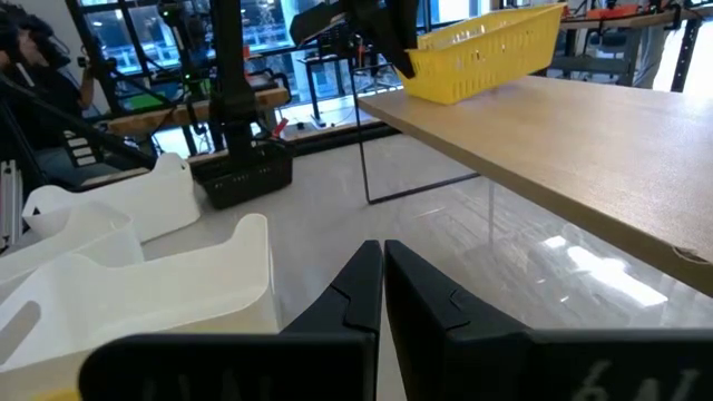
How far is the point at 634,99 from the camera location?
0.943ft

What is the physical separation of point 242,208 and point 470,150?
0.43 m

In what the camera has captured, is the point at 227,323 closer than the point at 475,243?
Yes

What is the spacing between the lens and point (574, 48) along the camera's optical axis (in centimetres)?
214.8

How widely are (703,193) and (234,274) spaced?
369 mm

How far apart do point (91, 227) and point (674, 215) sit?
543 mm

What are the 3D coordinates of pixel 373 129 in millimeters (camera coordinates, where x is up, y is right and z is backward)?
(162, 42, -830)

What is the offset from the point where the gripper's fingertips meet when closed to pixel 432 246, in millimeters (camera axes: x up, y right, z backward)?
(-34, 77, -301)

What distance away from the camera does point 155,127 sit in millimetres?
1778

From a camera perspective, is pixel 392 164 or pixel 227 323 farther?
pixel 392 164

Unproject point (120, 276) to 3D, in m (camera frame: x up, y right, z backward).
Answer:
(-0.079, -0.242, -0.370)

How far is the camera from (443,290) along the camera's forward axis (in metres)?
0.07

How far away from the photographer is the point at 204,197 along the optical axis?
0.63 meters

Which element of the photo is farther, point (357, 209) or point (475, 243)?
point (357, 209)

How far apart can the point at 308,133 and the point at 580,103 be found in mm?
647

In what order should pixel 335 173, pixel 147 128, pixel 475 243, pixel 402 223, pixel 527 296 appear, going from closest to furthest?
pixel 527 296, pixel 475 243, pixel 402 223, pixel 335 173, pixel 147 128

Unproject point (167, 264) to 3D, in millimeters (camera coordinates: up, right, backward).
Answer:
(-66, -195, -373)

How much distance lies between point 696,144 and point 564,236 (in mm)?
217

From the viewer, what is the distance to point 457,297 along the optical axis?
71 mm

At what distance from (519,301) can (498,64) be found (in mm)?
226

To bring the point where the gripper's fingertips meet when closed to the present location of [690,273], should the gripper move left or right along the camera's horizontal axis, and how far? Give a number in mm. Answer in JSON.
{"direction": "right", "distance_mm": 99}

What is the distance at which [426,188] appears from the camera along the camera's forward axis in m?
0.55

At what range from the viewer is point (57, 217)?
17.34 inches

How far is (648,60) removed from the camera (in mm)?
1902

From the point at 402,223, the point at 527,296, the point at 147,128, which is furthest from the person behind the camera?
the point at 147,128

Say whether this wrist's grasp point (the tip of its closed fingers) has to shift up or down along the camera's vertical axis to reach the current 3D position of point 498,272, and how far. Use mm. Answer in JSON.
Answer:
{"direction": "down", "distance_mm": 52}

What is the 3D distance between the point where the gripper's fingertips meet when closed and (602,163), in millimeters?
147
